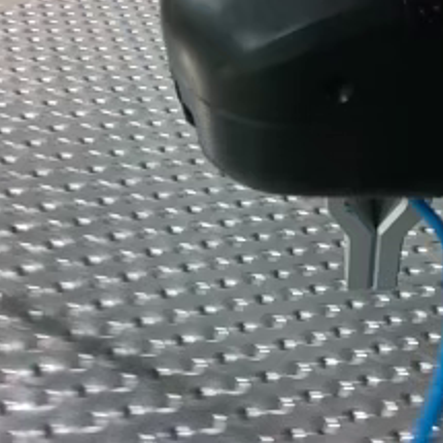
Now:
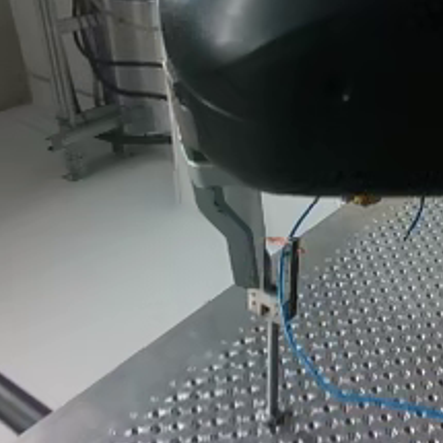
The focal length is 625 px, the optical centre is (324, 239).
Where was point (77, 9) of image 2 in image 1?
out of view
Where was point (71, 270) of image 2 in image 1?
out of view
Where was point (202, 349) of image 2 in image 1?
out of view
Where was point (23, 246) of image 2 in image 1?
out of view
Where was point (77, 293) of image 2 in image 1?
out of view
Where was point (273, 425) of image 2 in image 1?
out of view
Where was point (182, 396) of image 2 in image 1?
out of view
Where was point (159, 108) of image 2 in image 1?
out of view
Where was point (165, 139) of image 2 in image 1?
out of view
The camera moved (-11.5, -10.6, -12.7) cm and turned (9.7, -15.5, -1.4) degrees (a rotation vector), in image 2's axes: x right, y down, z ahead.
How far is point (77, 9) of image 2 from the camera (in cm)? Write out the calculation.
In image 1: out of view, so can't triangulate
Depth ≈ 200.6 cm
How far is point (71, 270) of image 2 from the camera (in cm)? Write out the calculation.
In image 1: out of view, so can't triangulate
Depth ≈ 174.1 cm
